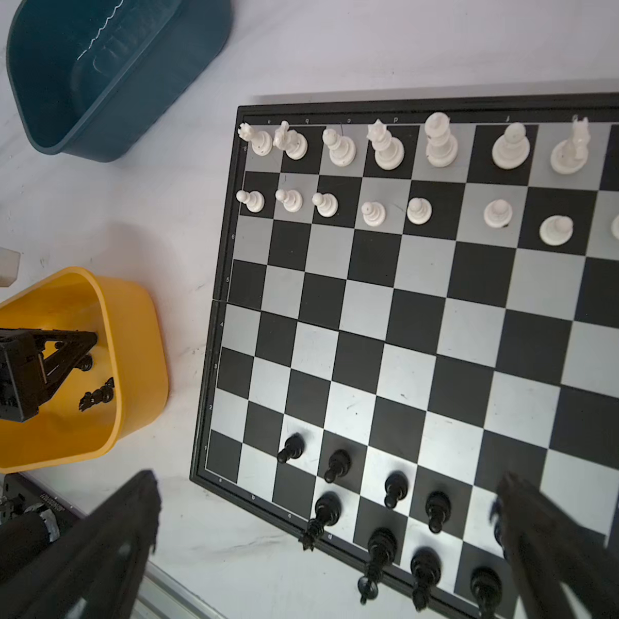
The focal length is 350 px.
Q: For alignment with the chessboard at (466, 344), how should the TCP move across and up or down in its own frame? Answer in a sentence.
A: Go 9.4 cm to the right and 4.2 cm down.
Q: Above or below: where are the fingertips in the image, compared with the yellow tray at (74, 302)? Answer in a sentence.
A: The fingertips appear below the yellow tray at (74, 302) in the image.
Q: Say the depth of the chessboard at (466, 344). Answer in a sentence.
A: Its depth is about 22.5 cm.
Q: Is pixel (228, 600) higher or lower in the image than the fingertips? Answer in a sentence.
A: Pixel (228, 600) is lower in the image.
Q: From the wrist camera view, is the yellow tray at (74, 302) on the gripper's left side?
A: Yes.
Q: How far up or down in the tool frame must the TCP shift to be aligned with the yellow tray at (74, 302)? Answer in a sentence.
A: You'd move 10.1 cm down.
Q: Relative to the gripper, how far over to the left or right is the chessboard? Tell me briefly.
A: Roughly 9.4 cm to the right.
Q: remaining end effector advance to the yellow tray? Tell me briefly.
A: Estimated 29.3 cm.
